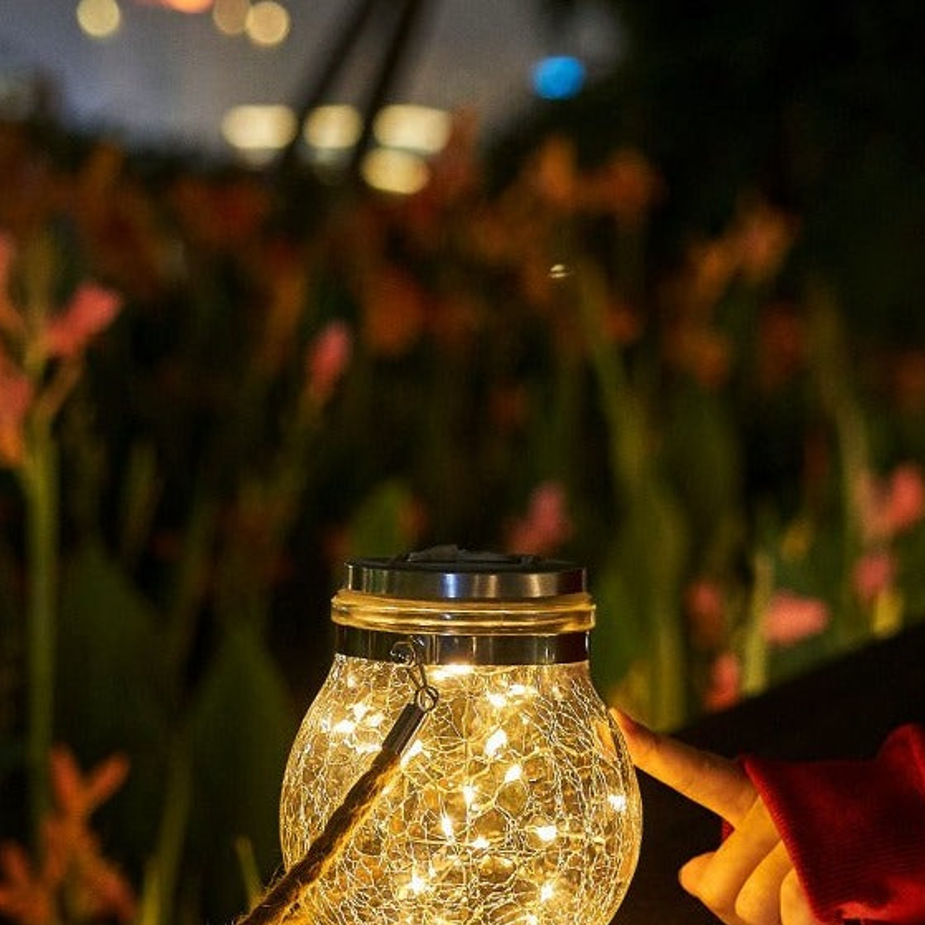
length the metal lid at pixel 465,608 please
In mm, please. It's 78 mm long.
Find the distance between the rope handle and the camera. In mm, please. Around 856 mm.
